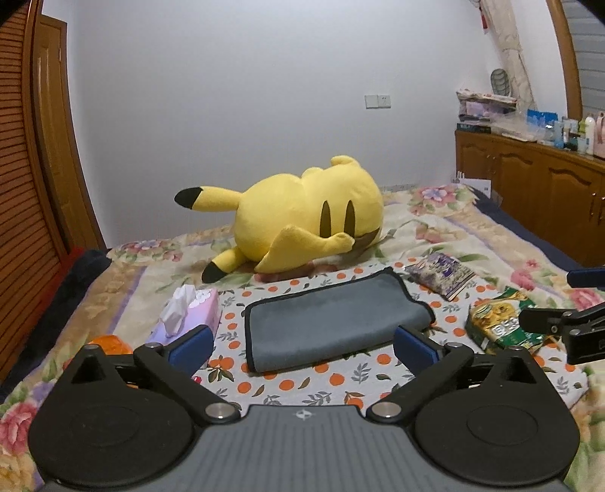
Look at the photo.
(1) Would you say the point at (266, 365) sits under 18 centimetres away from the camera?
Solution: nope
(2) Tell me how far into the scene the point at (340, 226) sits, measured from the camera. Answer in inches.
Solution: 25.7 inches
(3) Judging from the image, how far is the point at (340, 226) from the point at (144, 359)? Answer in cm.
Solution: 60.1 centimetres
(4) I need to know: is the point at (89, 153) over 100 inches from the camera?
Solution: nope
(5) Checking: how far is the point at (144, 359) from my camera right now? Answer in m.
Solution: 0.081 metres
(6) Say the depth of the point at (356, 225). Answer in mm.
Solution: 655 millimetres
